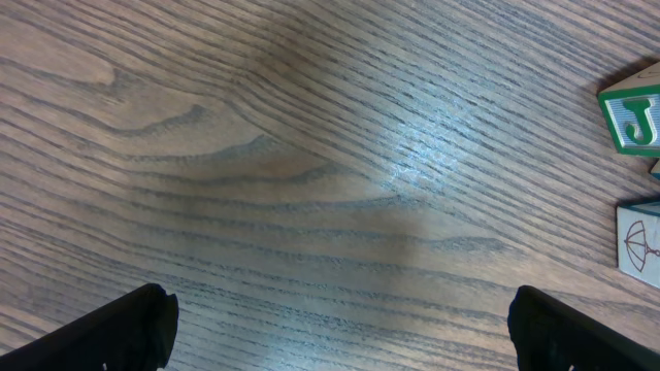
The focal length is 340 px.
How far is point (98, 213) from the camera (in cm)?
15.1
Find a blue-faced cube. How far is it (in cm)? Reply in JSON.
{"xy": [629, 99], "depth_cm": 12.6}
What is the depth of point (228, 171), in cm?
14.8
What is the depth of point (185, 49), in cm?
14.0
